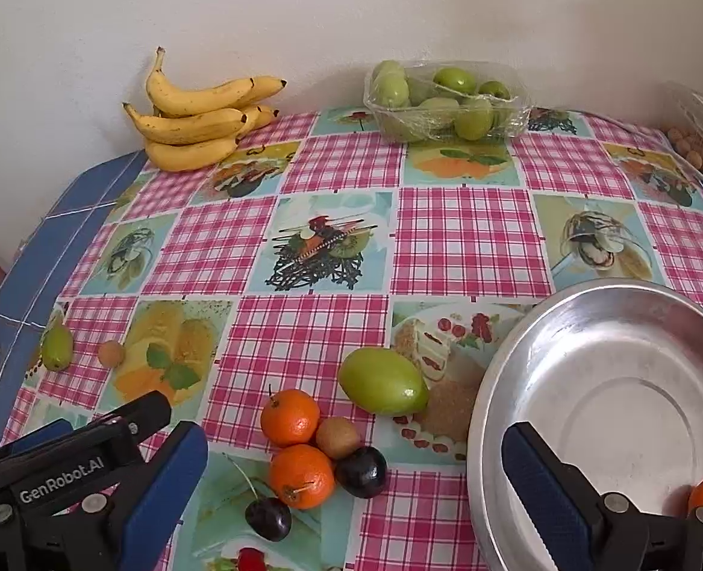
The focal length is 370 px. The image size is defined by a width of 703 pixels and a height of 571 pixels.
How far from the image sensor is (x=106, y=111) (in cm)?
52.8

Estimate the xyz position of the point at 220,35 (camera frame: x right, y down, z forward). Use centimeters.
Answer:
(-18.6, -36.7, 42.1)

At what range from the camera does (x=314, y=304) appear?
286mm

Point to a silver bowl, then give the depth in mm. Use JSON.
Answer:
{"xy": [619, 322], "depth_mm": 215}

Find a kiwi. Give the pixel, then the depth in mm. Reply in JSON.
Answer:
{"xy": [337, 436], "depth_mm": 199}

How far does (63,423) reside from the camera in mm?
194

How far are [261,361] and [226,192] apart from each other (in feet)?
0.758

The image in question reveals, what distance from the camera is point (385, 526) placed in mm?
180

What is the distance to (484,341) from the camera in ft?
0.791

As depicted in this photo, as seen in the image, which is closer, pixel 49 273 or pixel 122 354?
pixel 122 354

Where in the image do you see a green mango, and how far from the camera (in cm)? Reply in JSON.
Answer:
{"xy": [383, 387], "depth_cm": 20.3}

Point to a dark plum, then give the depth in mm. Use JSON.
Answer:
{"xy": [361, 471], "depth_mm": 184}

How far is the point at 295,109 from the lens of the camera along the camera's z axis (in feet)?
1.667

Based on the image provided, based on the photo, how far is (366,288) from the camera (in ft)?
0.940

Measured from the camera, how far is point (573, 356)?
21.6 centimetres

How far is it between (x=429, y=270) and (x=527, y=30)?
1.240ft

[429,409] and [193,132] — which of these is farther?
[193,132]

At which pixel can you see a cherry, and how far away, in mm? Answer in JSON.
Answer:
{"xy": [269, 518], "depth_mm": 175}

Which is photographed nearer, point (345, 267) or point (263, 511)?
point (263, 511)

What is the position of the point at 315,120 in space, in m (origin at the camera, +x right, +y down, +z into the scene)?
(-0.050, -0.235, 0.486)

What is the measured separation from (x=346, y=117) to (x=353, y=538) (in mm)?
482

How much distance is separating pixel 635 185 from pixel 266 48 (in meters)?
0.499
